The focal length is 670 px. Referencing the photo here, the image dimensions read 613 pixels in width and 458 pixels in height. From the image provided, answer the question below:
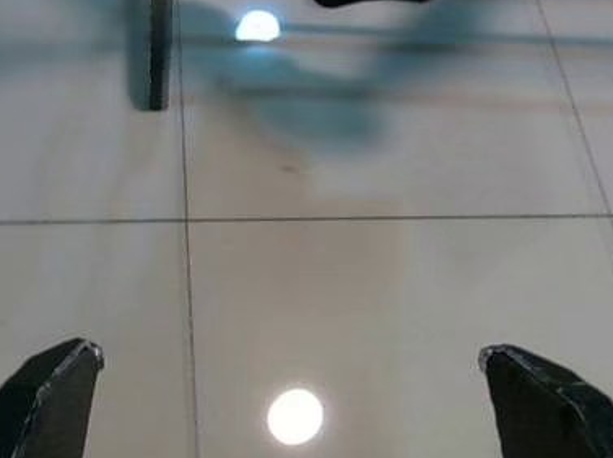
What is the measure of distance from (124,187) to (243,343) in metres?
0.254

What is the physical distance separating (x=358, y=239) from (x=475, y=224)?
0.553ft

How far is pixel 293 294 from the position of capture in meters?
0.812

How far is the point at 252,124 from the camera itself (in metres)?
0.916

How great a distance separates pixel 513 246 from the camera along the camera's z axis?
911 mm

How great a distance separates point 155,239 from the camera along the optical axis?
81.0 cm

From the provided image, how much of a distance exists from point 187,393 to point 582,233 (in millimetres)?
587

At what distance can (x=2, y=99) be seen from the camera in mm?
852

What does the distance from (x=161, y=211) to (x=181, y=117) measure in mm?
147

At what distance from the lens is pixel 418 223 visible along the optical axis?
89.5cm

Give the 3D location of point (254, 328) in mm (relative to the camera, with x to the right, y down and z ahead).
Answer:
(-63, 120, 782)

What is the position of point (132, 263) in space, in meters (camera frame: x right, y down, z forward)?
(-0.213, 0.043, 0.790)

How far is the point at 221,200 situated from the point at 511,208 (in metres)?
0.400

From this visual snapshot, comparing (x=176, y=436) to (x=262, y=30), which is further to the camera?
(x=262, y=30)

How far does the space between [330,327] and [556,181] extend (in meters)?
0.416

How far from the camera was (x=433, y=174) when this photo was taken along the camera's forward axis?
0.937 m

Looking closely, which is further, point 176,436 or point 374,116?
point 374,116

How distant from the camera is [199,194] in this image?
0.851m

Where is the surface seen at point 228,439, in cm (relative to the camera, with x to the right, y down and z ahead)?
(-8.7, 23.4, 71.3)

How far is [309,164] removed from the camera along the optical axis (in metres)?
0.903
